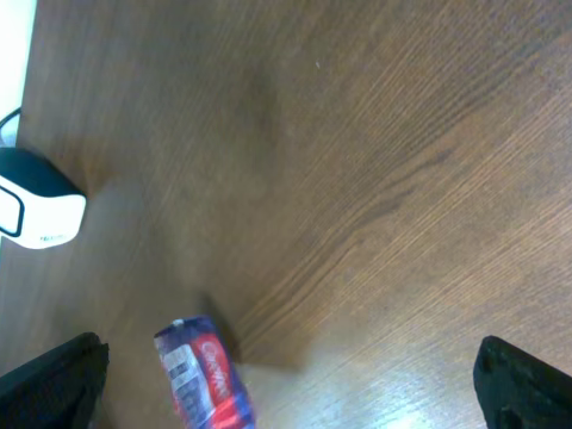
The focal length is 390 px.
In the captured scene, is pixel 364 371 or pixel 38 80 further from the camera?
pixel 38 80

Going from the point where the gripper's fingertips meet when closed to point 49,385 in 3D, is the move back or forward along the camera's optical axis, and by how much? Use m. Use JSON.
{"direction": "back", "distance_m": 0.021}

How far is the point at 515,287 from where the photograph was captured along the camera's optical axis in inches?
10.74

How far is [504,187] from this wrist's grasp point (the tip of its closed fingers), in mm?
223

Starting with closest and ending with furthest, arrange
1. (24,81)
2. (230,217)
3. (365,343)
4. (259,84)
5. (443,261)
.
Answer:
(443,261) < (259,84) < (365,343) < (230,217) < (24,81)

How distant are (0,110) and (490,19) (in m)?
0.536

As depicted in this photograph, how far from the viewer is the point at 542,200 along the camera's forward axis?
0.811 ft

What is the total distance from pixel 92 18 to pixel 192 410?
38.8 cm

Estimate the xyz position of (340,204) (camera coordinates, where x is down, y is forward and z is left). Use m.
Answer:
(-0.008, 0.318, -0.045)

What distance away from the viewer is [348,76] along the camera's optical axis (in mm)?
282

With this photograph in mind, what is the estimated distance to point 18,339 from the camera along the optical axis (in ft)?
2.438

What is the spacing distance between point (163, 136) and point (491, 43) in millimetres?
294

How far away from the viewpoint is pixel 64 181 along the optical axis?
1.577 ft

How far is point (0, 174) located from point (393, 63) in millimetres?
430

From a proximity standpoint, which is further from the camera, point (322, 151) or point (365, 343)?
point (365, 343)

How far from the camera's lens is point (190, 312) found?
460mm

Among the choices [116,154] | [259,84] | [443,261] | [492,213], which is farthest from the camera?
[116,154]

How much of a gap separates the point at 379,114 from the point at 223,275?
232 mm

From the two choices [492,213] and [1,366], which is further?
[1,366]

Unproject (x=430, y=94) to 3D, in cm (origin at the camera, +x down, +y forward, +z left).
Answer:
(-8.1, 25.9, -9.8)

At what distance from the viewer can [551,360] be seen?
0.278m

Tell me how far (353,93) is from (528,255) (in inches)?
6.56

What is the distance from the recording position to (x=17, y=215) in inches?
17.52

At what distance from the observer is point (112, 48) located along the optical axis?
0.384 metres

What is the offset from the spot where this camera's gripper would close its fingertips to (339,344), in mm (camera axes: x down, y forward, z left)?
(89, 272, -50)

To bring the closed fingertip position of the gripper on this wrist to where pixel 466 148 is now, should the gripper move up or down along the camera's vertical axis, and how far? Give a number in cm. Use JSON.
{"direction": "up", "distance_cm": 7.9}

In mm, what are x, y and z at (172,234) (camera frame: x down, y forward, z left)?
(22, 430, 126)
